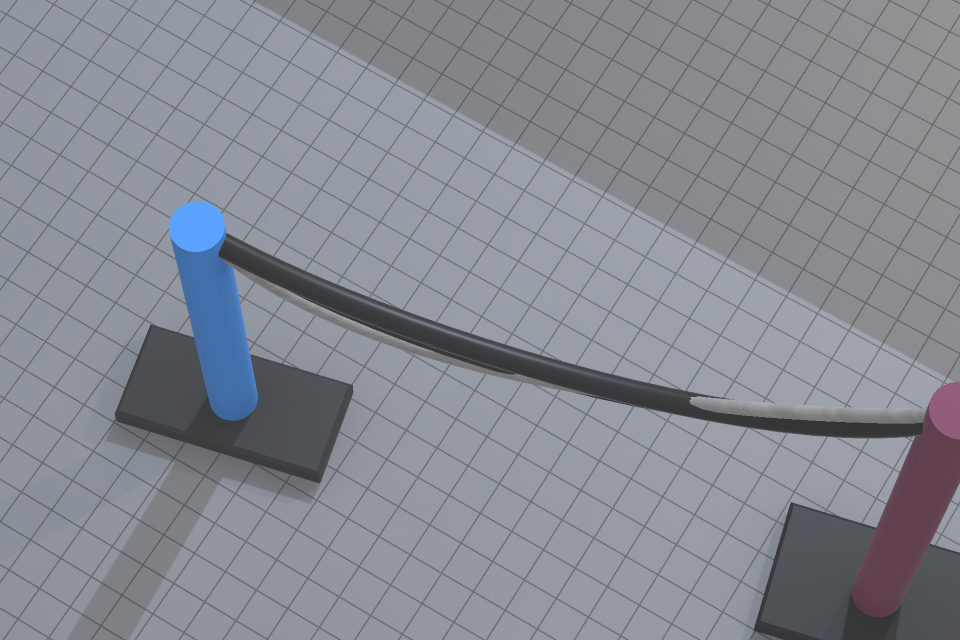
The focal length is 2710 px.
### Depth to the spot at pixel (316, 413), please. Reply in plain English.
Approximately 1.46 m.

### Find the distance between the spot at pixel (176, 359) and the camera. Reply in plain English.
I'd say 1.47 m.

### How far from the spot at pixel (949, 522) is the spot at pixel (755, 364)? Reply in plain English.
About 0.14 m, straight-line.

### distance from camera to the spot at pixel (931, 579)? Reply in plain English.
The camera is 1.43 m from the spot at pixel (931, 579).

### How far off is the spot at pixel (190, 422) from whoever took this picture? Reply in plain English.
Looks like 1.46 m.

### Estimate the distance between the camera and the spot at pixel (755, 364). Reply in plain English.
It's about 1.49 m away.

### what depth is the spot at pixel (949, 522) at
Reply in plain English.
I'd estimate 1.46 m.

